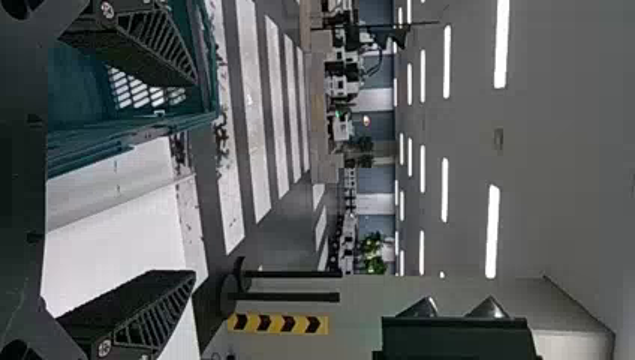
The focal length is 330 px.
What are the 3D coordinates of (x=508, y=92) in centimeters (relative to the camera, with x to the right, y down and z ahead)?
(208.6, -94.4, 352.6)

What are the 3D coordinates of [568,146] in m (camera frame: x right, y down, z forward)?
(1.980, -0.255, 2.541)

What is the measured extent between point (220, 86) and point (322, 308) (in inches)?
76.51

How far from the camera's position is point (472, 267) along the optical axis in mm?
4764

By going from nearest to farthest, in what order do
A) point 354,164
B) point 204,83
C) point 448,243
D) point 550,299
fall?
point 204,83
point 550,299
point 448,243
point 354,164

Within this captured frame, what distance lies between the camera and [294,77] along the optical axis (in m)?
5.249

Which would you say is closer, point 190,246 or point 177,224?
point 177,224

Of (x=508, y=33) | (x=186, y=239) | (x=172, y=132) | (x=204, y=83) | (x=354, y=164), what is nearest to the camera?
(x=172, y=132)

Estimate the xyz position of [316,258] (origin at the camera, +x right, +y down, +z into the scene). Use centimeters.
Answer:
(-2.0, 176.0, 713.5)

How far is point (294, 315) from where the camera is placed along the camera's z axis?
2.481 metres

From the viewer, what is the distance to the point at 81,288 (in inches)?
15.54

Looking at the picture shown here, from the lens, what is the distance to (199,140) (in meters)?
2.188

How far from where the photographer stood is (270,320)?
2470 mm

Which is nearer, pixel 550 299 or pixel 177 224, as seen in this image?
pixel 177 224

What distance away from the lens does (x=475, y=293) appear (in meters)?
2.684

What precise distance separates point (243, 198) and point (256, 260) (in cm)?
71.6

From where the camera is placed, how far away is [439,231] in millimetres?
6713

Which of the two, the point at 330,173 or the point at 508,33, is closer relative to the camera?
the point at 508,33

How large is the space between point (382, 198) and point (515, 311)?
395.88 inches

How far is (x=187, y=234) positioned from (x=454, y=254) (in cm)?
496.0

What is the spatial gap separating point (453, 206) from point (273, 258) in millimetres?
3553

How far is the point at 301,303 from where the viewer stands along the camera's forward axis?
267.9 cm

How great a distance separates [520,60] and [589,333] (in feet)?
8.172
